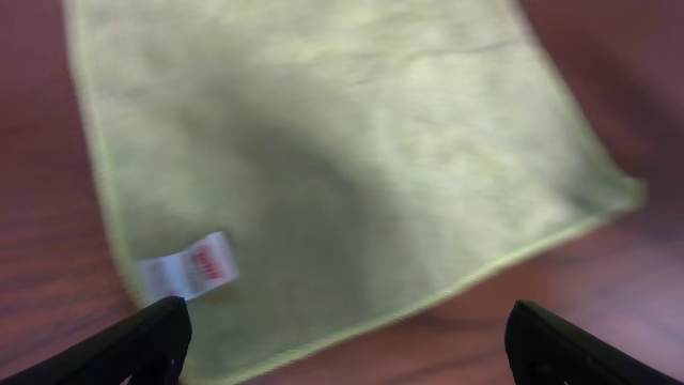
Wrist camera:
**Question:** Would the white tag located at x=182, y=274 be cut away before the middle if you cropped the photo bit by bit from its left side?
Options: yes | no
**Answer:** yes

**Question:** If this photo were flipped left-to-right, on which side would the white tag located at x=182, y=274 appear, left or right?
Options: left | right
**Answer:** right

